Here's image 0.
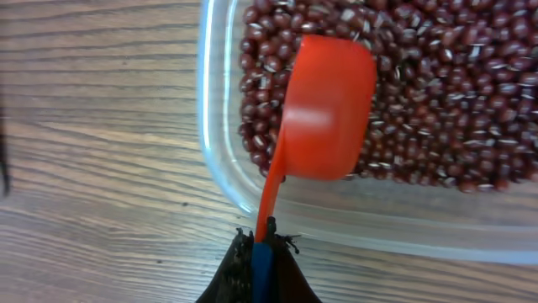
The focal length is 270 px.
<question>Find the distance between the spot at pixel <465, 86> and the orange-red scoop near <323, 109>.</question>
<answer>7.4cm</answer>
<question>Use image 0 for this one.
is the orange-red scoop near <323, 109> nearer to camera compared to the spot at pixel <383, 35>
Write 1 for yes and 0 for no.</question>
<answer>1</answer>
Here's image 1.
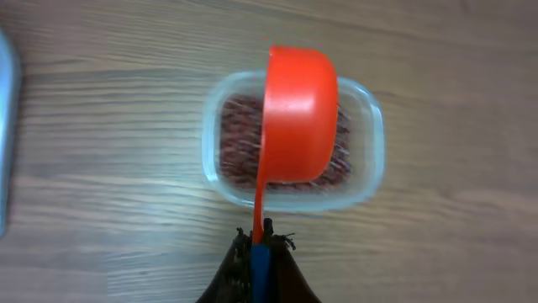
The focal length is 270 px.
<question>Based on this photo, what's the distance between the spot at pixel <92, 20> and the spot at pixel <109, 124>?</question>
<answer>11.6cm</answer>
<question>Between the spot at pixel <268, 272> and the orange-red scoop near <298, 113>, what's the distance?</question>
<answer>5.0cm</answer>
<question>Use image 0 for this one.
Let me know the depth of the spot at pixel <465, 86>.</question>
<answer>12.0cm</answer>
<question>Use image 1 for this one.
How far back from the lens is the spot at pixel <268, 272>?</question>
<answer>7.1cm</answer>
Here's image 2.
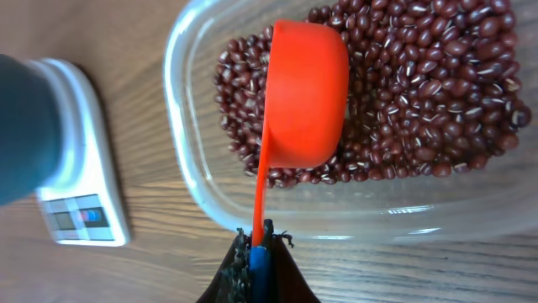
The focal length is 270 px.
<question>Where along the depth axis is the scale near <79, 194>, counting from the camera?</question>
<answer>30.8cm</answer>
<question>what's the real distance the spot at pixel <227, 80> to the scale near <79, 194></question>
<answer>25.7cm</answer>
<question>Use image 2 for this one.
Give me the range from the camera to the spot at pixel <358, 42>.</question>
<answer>13.4cm</answer>
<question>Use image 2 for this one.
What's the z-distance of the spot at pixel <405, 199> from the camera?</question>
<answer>16.0cm</answer>
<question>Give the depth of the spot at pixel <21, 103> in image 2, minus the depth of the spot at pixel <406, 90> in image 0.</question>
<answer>11.0cm</answer>
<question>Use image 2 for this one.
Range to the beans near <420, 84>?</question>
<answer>12.3cm</answer>
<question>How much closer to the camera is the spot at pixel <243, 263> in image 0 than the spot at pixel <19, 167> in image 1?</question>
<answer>18.9cm</answer>
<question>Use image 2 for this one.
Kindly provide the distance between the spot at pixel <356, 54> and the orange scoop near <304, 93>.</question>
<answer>6.3cm</answer>
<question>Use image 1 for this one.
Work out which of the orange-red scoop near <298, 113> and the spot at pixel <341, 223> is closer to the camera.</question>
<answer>the orange-red scoop near <298, 113></answer>
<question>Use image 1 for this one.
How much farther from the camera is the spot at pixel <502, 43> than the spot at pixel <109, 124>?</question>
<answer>10.3cm</answer>
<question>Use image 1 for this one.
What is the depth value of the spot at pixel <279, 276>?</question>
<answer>6.4cm</answer>
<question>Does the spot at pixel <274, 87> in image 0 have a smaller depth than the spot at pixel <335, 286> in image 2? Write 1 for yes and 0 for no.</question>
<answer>1</answer>
